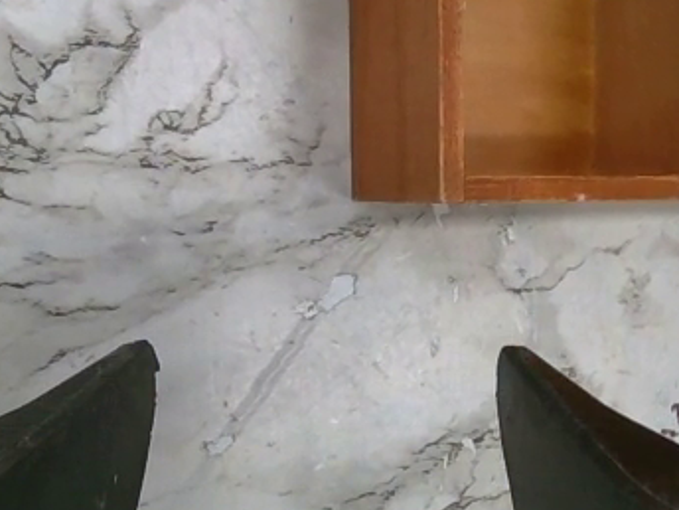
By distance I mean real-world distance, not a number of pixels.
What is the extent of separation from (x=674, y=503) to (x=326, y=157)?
160 millimetres

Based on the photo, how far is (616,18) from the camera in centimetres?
24.5

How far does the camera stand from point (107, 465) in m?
0.121

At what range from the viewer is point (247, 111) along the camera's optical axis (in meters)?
0.210

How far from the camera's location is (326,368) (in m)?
0.225

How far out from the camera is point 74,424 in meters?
0.107

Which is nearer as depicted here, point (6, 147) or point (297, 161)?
point (6, 147)

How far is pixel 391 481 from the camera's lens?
237 mm

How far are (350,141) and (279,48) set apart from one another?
0.107ft

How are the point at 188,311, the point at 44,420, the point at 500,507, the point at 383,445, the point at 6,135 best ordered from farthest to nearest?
the point at 500,507 > the point at 383,445 > the point at 188,311 > the point at 6,135 > the point at 44,420

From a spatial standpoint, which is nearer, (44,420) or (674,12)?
(44,420)

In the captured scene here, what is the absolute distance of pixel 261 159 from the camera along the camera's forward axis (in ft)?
0.699

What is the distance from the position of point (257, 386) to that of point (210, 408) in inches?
0.56

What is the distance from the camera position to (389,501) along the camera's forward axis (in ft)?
0.778

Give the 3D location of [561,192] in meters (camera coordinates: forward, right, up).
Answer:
(0.196, 0.057, 0.016)

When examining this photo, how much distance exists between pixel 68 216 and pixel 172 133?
0.111ft

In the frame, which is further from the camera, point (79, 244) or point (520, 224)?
point (520, 224)

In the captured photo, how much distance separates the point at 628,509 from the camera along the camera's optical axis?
77 mm

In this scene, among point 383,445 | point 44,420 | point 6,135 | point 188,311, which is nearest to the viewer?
point 44,420

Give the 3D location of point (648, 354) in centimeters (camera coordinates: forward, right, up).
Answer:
(27.8, 11.3, -3.6)

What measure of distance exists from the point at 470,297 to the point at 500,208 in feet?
0.098

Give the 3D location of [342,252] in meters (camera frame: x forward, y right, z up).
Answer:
(0.225, 0.001, 0.001)
